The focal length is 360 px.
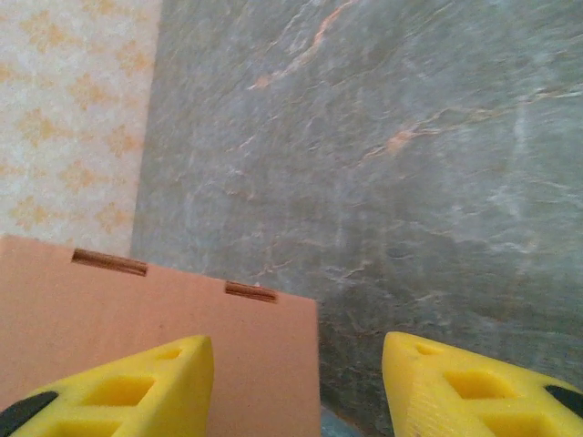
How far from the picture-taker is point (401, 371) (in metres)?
0.08

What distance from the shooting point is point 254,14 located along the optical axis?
1.091 ft

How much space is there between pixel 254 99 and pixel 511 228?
244mm

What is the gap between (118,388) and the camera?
72mm

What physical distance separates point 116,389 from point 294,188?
20.8 centimetres

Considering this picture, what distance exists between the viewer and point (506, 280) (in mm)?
148

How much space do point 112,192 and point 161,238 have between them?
0.20 m

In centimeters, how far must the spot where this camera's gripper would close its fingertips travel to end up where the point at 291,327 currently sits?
3.2

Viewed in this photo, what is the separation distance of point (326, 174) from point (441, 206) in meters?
0.09

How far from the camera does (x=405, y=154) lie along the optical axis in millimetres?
191

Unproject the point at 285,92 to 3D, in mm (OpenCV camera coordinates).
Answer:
(-8, -99, 285)

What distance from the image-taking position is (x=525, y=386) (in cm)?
6.4

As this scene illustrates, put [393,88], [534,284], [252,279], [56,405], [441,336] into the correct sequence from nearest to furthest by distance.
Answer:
[56,405] → [534,284] → [441,336] → [393,88] → [252,279]

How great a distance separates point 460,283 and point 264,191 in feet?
0.59

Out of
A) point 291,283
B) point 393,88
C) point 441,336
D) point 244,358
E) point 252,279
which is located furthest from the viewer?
point 252,279

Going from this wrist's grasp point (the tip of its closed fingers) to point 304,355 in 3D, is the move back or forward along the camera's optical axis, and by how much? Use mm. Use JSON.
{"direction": "forward", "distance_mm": 29}

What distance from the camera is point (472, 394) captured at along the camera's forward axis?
2.85 inches

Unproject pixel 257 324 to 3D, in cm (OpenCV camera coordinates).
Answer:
(-1.3, 3.7, 11.9)

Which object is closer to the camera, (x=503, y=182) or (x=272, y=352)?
(x=272, y=352)

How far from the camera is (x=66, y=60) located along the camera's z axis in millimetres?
557

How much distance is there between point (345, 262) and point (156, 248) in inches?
15.67

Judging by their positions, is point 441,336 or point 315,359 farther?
point 441,336

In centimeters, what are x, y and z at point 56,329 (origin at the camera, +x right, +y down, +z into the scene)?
(-6.1, 2.9, 9.0)

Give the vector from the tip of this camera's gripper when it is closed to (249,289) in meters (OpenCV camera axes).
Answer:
(-0.016, -0.010, 0.030)

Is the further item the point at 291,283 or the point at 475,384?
the point at 291,283

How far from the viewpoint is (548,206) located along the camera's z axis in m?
0.14

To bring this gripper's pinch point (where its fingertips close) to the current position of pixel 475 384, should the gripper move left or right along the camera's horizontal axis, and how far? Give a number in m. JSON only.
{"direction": "right", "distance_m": 0.036}
